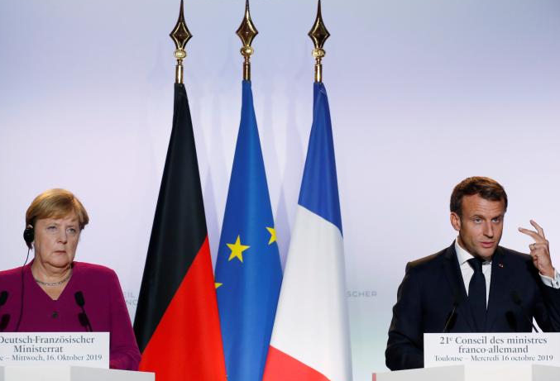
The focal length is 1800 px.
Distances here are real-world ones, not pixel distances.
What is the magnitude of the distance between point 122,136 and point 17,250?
88cm

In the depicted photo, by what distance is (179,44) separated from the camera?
958 centimetres

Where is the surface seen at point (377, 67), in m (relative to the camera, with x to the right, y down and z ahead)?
(0.56, -0.71, 10.32)

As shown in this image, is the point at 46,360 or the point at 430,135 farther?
the point at 430,135

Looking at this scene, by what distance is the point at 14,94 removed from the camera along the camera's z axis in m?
10.3

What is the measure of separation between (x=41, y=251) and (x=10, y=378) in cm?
269

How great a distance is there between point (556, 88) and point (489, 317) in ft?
8.14

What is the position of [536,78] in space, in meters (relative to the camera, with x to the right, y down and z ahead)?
(1.47, -0.64, 10.31)

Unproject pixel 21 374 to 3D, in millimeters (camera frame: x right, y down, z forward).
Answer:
(-829, 592, 5772)

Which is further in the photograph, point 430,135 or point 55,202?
point 430,135

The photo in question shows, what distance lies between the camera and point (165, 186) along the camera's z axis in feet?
30.5

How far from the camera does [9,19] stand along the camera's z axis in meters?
10.3

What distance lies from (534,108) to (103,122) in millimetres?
2460

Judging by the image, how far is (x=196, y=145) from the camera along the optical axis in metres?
10.3

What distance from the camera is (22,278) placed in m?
8.49

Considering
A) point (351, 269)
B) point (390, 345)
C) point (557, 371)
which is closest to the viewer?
point (557, 371)

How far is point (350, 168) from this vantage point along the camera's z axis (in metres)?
10.3

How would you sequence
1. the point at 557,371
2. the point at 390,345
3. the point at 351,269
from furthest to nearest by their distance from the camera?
1. the point at 351,269
2. the point at 390,345
3. the point at 557,371

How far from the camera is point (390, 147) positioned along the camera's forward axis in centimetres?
1025

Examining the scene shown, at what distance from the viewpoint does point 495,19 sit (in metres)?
10.4

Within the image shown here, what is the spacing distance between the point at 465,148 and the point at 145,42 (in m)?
1.93

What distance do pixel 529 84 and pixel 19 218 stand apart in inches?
118

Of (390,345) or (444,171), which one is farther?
(444,171)
